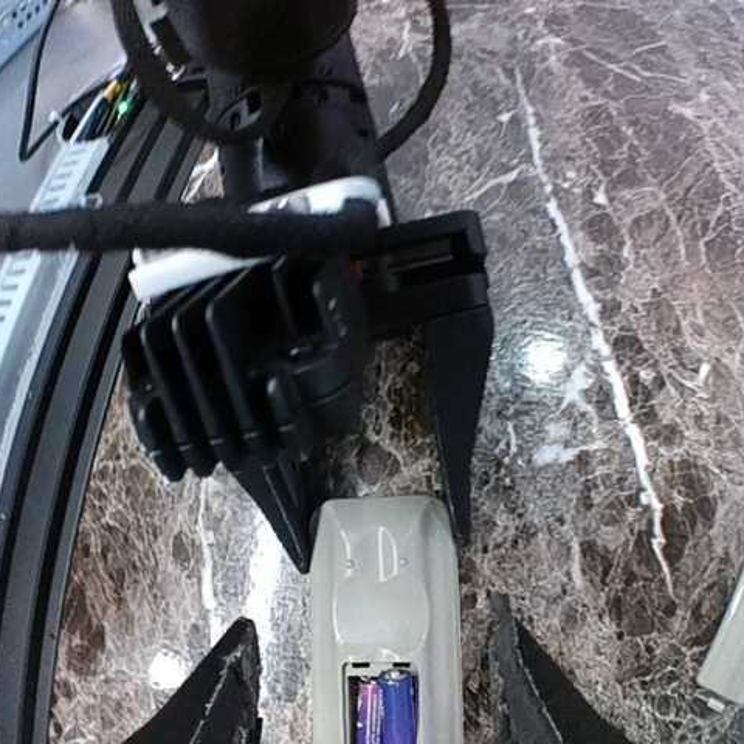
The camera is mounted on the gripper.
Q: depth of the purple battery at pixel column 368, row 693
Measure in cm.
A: Around 14.6 cm
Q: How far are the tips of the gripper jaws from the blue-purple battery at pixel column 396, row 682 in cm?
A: Around 6.7 cm
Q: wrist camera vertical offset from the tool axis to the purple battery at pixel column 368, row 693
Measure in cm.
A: 6.6 cm down
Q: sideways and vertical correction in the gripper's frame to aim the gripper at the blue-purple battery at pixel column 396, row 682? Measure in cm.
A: 0.7 cm right, 6.1 cm down
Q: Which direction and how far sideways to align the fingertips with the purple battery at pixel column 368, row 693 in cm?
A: 0.2 cm left
